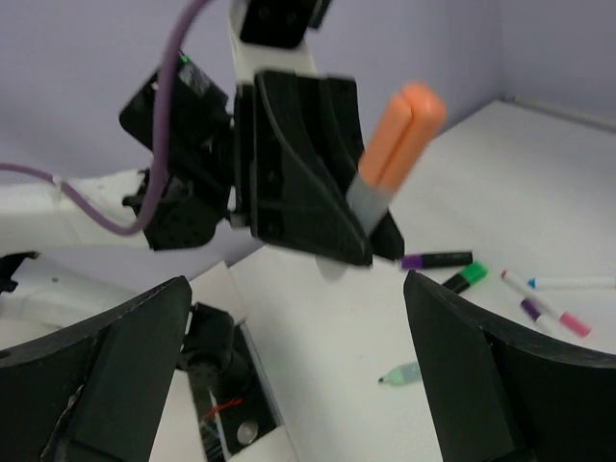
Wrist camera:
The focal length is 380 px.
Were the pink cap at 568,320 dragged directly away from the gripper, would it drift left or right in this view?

Right

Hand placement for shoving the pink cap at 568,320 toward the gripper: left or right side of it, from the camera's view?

Right

